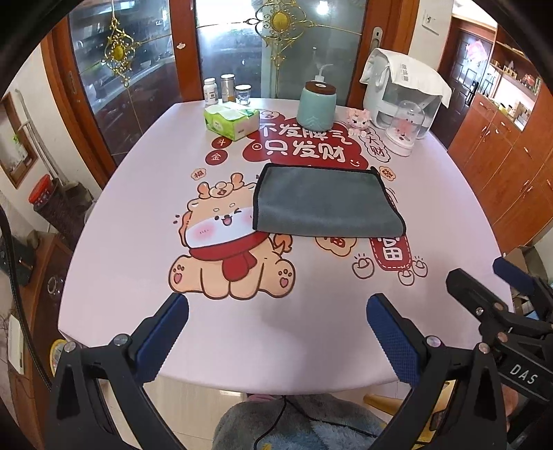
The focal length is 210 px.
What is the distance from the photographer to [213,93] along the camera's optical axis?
638mm

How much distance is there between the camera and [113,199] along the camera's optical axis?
16.27 inches

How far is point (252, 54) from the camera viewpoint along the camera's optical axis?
581 mm

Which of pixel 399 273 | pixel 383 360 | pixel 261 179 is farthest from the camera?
pixel 261 179

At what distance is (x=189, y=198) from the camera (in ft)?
1.37

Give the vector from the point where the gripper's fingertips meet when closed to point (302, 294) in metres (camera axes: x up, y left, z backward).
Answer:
(-0.058, -0.043, -0.191)

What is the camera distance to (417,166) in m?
0.53

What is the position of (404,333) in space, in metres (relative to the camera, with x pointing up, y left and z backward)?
(-0.042, -0.054, -0.070)

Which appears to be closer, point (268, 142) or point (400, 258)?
point (400, 258)

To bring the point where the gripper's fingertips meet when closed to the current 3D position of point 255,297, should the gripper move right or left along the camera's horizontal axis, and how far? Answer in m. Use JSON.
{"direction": "left", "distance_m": 0.030}

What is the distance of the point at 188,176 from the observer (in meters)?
0.45

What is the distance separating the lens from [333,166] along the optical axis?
19.30 inches

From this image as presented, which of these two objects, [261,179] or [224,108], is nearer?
[261,179]

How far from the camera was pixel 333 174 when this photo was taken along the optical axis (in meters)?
0.46

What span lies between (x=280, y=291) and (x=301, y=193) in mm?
203

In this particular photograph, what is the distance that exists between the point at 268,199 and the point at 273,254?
11.0 cm

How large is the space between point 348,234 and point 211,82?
0.70 metres

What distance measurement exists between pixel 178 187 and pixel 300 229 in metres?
0.28

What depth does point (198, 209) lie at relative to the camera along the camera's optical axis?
1.315 ft

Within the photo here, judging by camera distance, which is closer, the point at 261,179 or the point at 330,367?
the point at 330,367

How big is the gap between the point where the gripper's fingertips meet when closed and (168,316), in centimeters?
6.7

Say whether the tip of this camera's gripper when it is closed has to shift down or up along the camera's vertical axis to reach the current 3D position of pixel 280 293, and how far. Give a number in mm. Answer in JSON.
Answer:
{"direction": "down", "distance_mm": 57}

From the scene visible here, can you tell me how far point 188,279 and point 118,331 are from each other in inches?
6.60

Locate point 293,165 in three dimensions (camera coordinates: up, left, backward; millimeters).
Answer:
(157, -42, -470)

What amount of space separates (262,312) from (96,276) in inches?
13.48

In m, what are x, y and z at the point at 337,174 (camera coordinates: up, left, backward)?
(0.136, -0.141, -0.458)

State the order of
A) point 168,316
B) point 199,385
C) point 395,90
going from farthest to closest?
point 395,90, point 199,385, point 168,316
